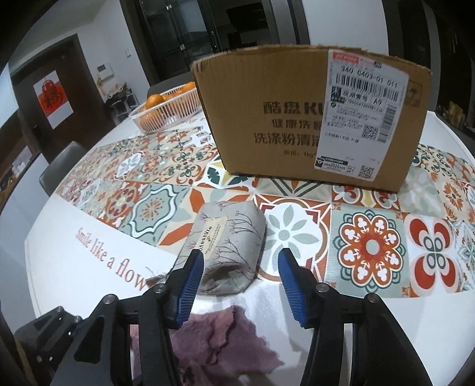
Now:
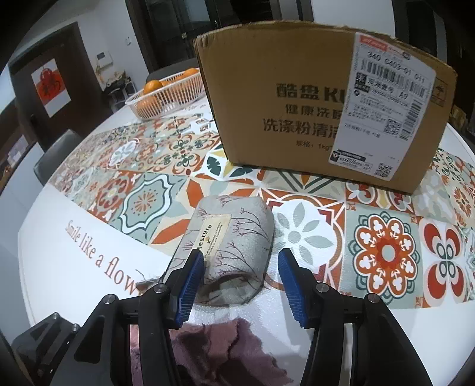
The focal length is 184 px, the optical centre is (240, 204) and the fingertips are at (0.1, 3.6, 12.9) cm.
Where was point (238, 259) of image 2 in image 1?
[233, 252]
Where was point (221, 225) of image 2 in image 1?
[219, 226]
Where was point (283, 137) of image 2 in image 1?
[272, 148]
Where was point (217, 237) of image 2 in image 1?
[216, 236]
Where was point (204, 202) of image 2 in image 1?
[205, 208]
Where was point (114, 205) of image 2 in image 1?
[123, 213]
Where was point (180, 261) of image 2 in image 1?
[184, 258]
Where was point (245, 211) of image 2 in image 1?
[239, 213]
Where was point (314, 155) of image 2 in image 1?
[301, 162]
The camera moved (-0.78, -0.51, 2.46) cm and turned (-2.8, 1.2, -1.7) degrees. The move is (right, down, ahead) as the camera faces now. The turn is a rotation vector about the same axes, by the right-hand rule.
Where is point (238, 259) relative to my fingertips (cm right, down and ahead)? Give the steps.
Same point in image 1: (233, 252)
Lens distortion: small
Corrected for the turn = (233, 252) rotated by (2.8, -1.2, 1.7) degrees = (228, 242)
Disparity in y = 242 − 259 = -17 px
Pixels from centre = 242 − 204 = 38 px
Depth = (focal length × move down − pixels from centre × move ahead) ÷ disparity = (184 × (-0.51) − 38 × 2.46) ÷ (-17) = (-93.84 − 93.48) ÷ (-17) = -187.32 ÷ (-17) = 11.0 cm
Right of the camera = (x − centre x) × depth ÷ focal length = (238 − 240) × 11.0 ÷ 184 = -0.1 cm
Down from the camera = (y − centre y) × depth ÷ focal length = (259 − 204) × 11.0 ÷ 184 = 3.3 cm
From the fingertips = (right, down, depth) − fingertips = (-0.1, 3.3, 11.0) − (0.1, 3.6, 12.9) = (-0.2, -0.3, -1.9) cm
Would the fingertips close on that exact spot? yes
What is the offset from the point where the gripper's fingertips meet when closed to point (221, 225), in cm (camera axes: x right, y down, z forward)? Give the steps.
Same point in image 1: (219, 226)
Lens distortion: small
Corrected for the turn = (219, 226) rotated by (2.8, -1.2, 1.7) degrees = (215, 216)
Disparity in y = 216 − 225 = -9 px, too small to triangulate
Depth by eye ≈ 14.3 cm
Right of the camera = (x − centre x) × depth ÷ focal length = (221 − 240) × 14.3 ÷ 184 = -1.5 cm
Down from the camera = (y − centre y) × depth ÷ focal length = (225 − 204) × 14.3 ÷ 184 = 1.6 cm
From the fingertips = (right, down, depth) − fingertips = (-1.5, 1.6, 14.3) − (0.1, 3.6, 12.9) = (-1.6, -2.0, 1.4) cm
Would the fingertips close on that exact spot? no
